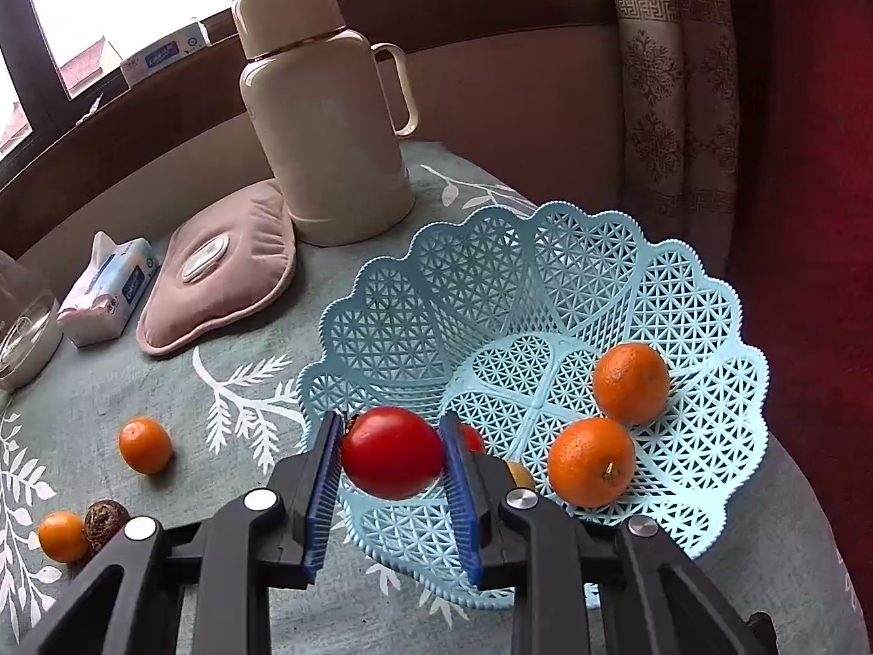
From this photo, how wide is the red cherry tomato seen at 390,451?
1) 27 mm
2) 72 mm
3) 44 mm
1
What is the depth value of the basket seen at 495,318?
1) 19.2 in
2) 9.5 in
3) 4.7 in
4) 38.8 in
2
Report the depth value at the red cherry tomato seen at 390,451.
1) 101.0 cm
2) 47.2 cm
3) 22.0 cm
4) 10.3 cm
4
